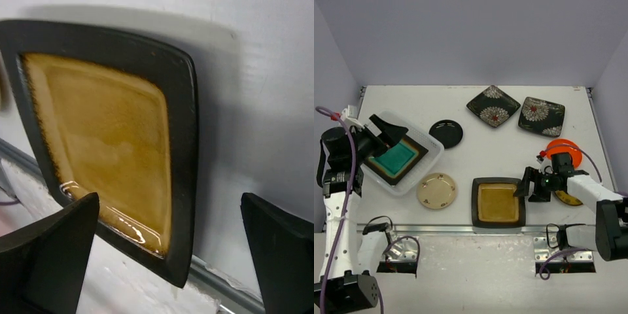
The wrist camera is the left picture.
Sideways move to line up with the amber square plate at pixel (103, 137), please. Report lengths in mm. left 53 millimetres
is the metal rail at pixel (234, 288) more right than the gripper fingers yes
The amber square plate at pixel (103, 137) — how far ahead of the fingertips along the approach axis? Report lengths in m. 0.071 metres
